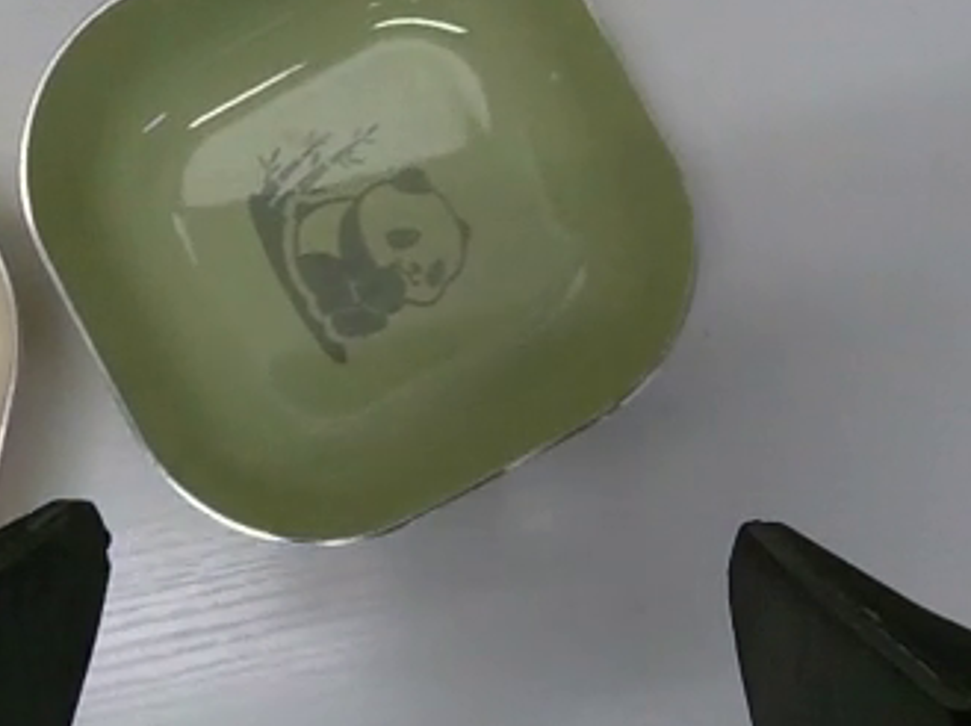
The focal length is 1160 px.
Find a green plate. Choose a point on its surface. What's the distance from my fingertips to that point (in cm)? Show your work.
Where the fingertips would meet: pixel (410, 536), depth ≈ 14.9 cm
Green plate: pixel (355, 202), depth ≈ 30.4 cm
Forward = object depth − fingertip depth = 30.4 − 14.9 = 15.5 cm
Right of the fingertips ≈ -2.1 cm
Down from the fingertips ≈ -7.0 cm
Total distance = √(forward² + right² + down²) = √(15.5² + (-2.1)² + (-7.0)²) = 17.1 cm
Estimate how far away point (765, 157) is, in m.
0.306
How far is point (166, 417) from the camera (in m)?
0.286
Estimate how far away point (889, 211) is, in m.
0.306
